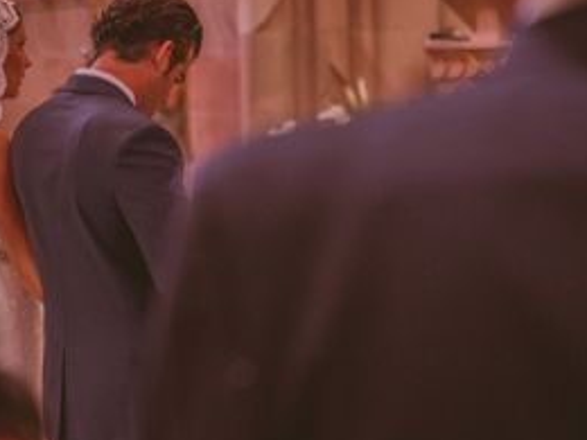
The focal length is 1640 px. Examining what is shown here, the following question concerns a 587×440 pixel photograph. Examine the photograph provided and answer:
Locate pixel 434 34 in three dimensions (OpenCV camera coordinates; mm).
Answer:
(623, -819, 7316)

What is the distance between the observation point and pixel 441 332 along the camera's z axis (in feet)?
3.06

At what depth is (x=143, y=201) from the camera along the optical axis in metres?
3.18

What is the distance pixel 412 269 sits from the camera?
36.8 inches

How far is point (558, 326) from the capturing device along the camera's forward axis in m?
0.93

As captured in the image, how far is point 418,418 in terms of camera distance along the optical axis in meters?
0.94

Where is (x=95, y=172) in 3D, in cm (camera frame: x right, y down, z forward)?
(-39, -9, 321)

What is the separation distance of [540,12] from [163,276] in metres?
2.26

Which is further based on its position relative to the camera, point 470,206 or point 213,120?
point 213,120

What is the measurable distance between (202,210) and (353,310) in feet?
0.36

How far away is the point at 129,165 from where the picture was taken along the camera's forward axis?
3.19m

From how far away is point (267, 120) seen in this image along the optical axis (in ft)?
25.2

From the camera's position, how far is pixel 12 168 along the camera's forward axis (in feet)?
11.3

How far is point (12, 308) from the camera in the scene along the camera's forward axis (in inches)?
178

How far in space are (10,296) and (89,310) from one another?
4.04 feet

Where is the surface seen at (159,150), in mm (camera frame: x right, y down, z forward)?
(-261, -136, 3200)

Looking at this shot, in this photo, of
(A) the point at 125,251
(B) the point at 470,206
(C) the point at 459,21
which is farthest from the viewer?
(C) the point at 459,21

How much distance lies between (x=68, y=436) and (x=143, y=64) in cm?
79

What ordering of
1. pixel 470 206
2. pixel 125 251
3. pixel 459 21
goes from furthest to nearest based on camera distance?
pixel 459 21 → pixel 125 251 → pixel 470 206

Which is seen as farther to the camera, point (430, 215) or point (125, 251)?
point (125, 251)

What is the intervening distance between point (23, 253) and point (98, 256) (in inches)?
24.7

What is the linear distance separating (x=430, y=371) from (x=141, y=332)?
242 centimetres

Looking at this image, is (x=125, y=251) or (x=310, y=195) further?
(x=125, y=251)
